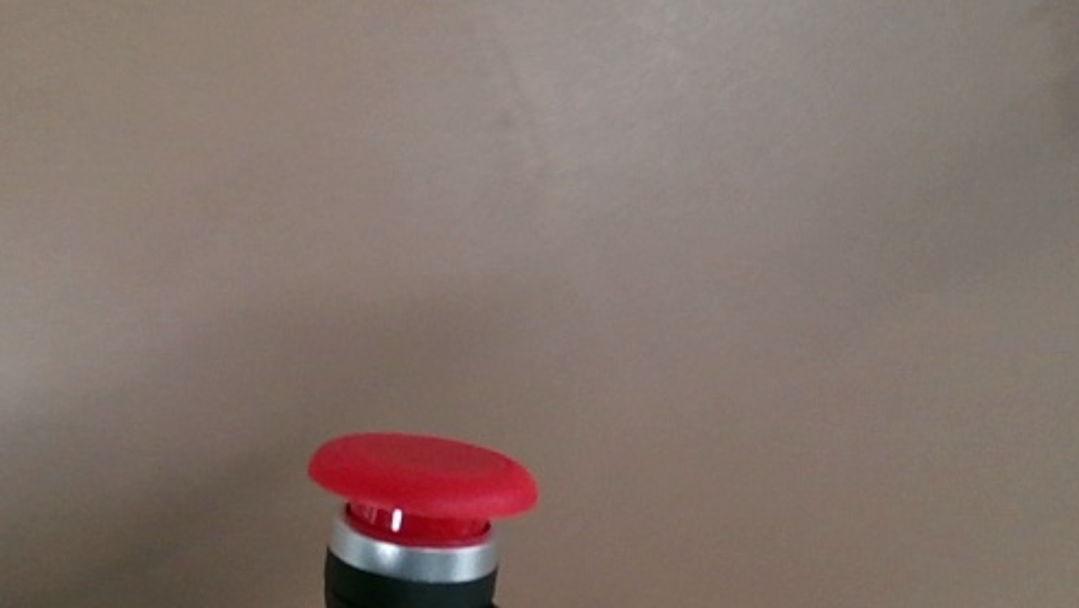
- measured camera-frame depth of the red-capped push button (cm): 13
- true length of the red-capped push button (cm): 4
